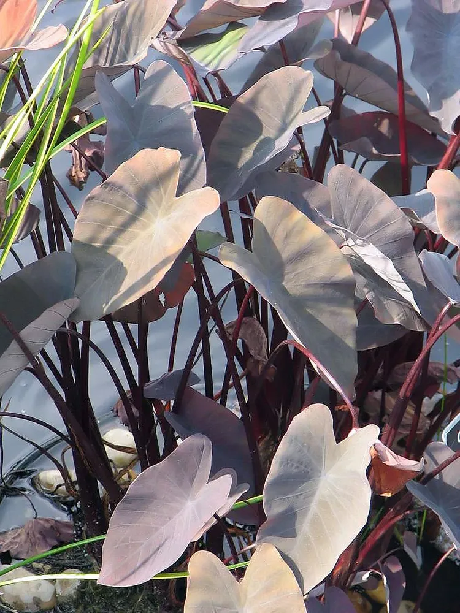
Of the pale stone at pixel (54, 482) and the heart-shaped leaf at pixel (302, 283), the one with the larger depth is the pale stone.
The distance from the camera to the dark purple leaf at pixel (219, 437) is 1.4 m.
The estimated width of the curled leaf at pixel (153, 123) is 0.2 m.
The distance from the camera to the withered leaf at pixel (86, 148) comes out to 1.7 m.
